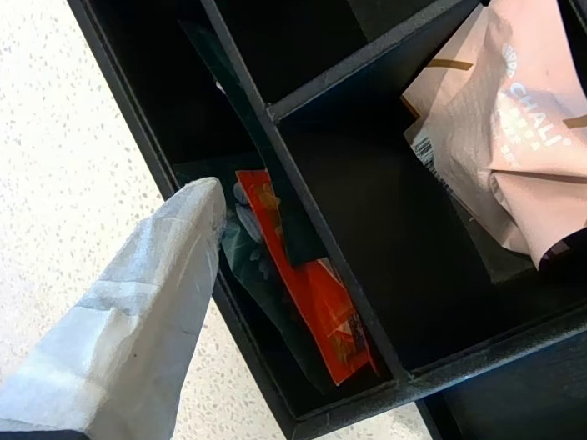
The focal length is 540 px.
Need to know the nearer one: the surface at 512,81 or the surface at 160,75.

The surface at 512,81 is closer to the camera.

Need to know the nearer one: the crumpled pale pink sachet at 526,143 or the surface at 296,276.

The crumpled pale pink sachet at 526,143 is closer to the camera.

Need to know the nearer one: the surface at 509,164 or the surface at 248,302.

The surface at 509,164 is closer to the camera.

